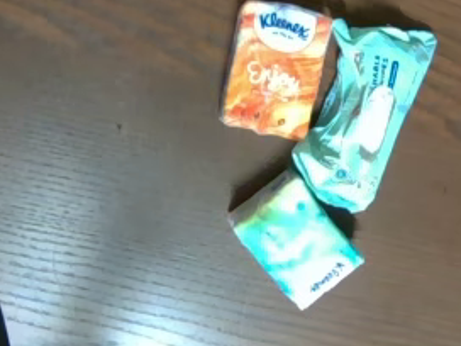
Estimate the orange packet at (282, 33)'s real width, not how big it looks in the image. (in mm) 52 millimeters
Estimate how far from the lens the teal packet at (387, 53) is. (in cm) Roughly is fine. 32 centimeters
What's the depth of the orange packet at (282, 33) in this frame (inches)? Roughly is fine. 12 inches
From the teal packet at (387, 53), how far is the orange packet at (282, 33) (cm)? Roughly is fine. 6 centimeters
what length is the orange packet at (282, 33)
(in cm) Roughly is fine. 7 centimeters
